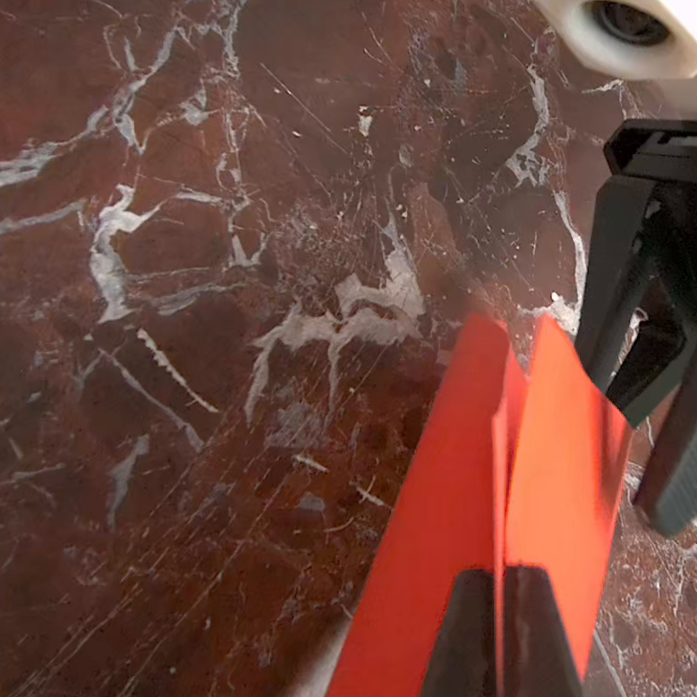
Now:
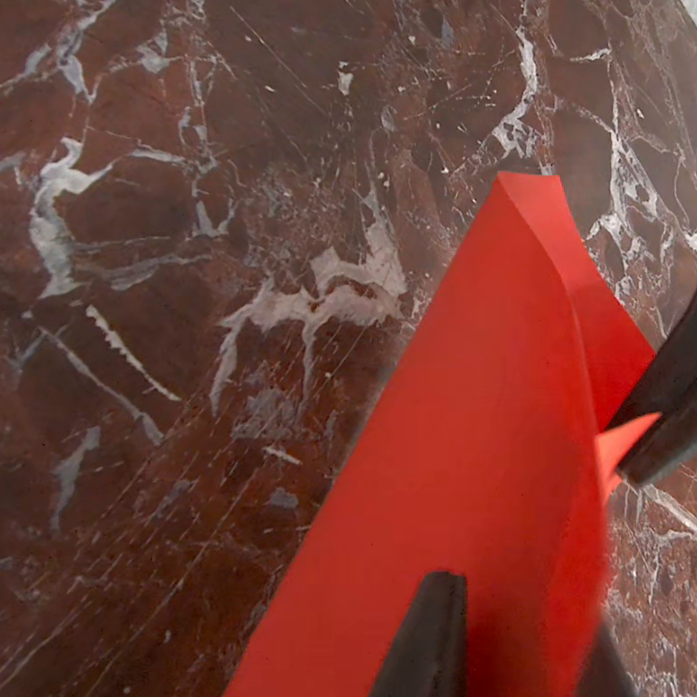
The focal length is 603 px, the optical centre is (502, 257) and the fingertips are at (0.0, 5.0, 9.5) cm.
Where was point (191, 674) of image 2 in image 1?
[229, 659]
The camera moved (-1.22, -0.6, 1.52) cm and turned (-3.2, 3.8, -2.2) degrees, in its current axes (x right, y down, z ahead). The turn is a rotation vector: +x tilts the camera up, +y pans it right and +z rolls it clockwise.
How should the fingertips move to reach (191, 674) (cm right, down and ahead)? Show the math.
Match in image 1: (229, 659)
Lens distortion: small
Without the rotation = (229, 659) rotated by (3.2, -3.8, 2.2) degrees = (175, 613)
Shift in y = 613 - 674 = -61 px
Pixels from centre = 613 - 257 = 356 px
Depth = (focal length * move down - pixels from centre * move ahead) / shift = (603 * (-0.6) - 356 * 1.52) / (-61) = (-361.8 - 541.12) / (-61) = -902.92 / (-61) = 14.8 cm
Right of the camera: about -7.7 cm
Down from the camera: about 9.6 cm
From the fingertips = (right, down, depth) - fingertips = (-7.7, 9.6, 14.8) - (0.0, 5.0, 9.5) = (-7.7, 4.6, 5.3) cm
Would closing now pinch that exact spot? no
